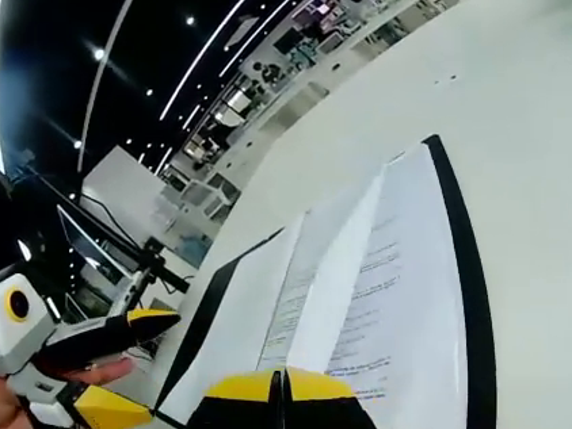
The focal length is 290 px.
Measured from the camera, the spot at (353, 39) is 223 centimetres away.
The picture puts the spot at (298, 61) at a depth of 515 centimetres.
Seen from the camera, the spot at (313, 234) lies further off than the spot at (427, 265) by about 16 centimetres.
